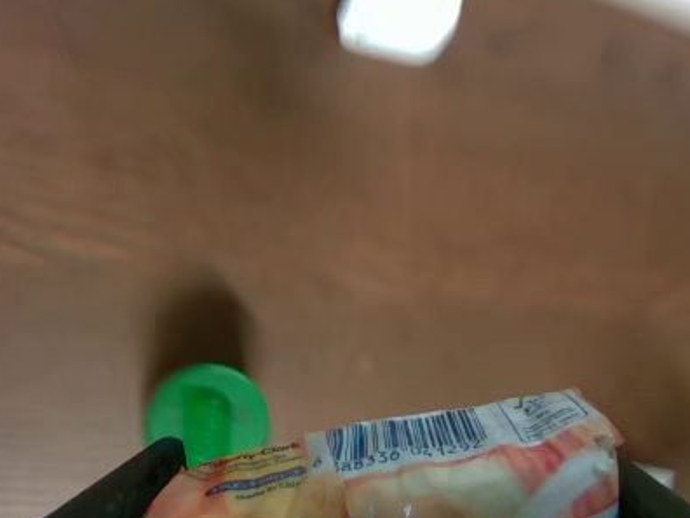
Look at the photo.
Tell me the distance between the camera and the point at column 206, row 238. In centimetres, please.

40.2 centimetres.

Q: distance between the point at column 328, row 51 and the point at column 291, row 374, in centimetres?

25.4 centimetres.

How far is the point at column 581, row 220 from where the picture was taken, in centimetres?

51.7 centimetres.

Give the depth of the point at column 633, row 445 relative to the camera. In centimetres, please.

49.4 centimetres.

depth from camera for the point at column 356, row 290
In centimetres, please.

43.2 centimetres.

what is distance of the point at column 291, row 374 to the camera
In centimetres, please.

40.6 centimetres.

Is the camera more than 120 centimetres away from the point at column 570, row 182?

Nope.

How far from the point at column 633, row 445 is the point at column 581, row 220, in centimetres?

21.2 centimetres.

